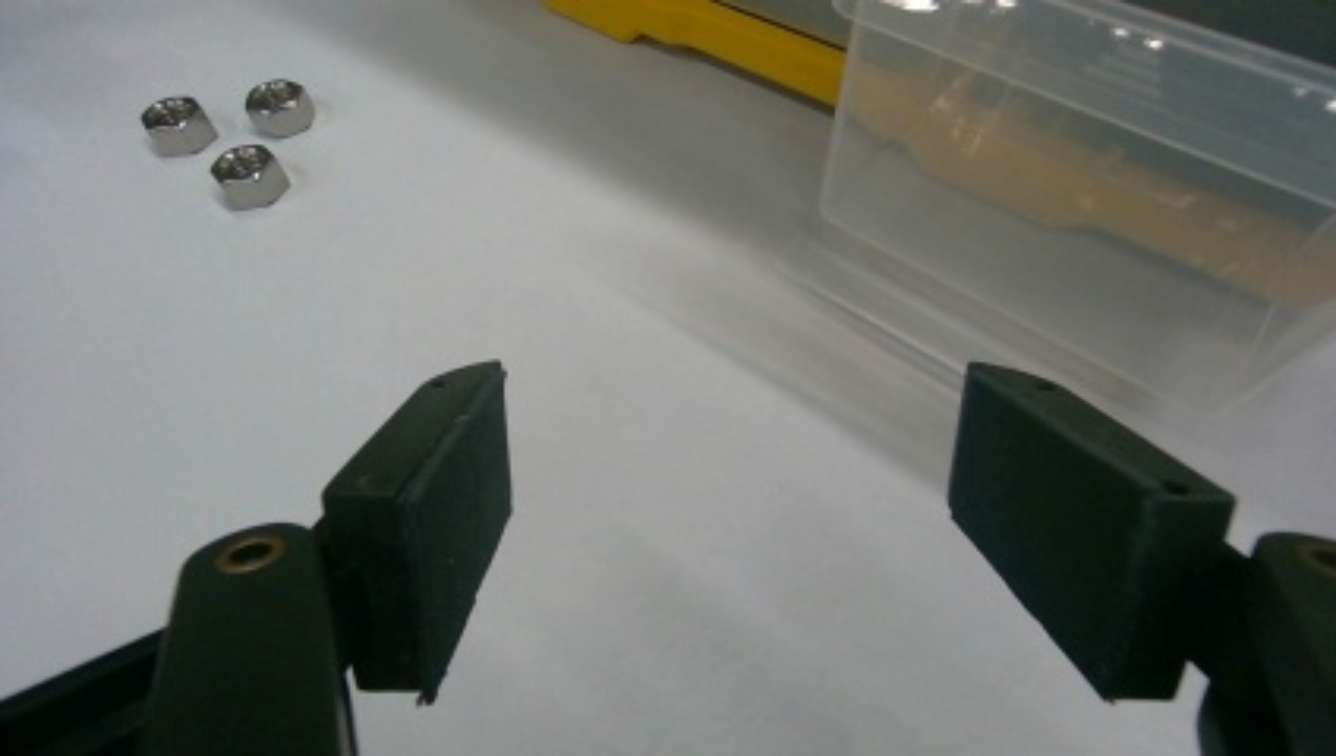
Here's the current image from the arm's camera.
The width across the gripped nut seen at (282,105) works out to 2.3 cm.
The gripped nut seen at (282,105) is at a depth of 26.1 cm.
